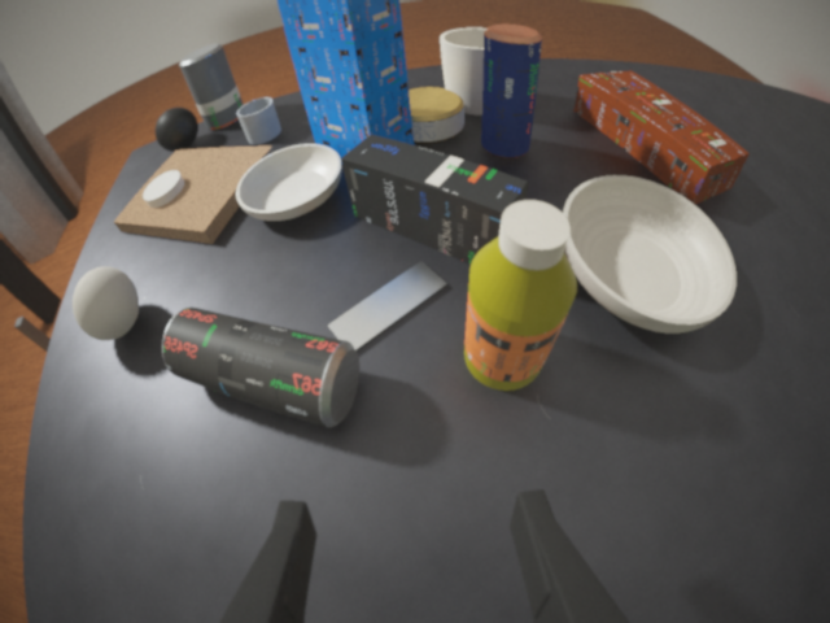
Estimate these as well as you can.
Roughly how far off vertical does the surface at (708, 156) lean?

89 degrees

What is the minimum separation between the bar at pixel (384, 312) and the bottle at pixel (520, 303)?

40mm

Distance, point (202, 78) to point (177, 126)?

75mm

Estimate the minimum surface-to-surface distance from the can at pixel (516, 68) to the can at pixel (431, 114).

28mm

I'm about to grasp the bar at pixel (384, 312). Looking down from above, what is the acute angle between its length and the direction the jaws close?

36 degrees

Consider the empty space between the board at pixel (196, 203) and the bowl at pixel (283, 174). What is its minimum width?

8mm

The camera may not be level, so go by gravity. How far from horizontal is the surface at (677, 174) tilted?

90 degrees

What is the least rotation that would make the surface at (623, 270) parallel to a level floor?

0 degrees

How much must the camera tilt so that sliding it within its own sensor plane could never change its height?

33 degrees

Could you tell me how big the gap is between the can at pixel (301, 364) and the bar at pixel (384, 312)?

12mm

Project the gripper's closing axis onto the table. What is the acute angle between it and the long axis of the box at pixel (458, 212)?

35 degrees

